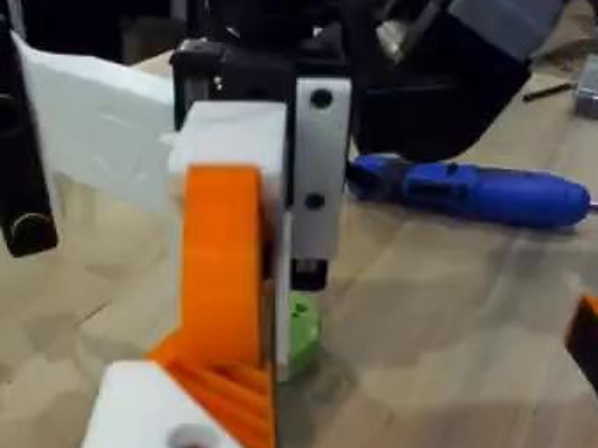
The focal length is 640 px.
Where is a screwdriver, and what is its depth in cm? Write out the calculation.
Pixel: (507, 196)
Endpoints: (476, 220), (482, 167)
Size in pixels = sqrt((482 - 476)^2 + (220 - 167)^2) = 53 px
Actual size ≈ 4.5 cm
Distance = focal length * actual size / size in pixels = 640 * 4.5 / 53 = 54.3 cm
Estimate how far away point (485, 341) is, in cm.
44.2
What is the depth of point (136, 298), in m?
0.46
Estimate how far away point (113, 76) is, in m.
0.27
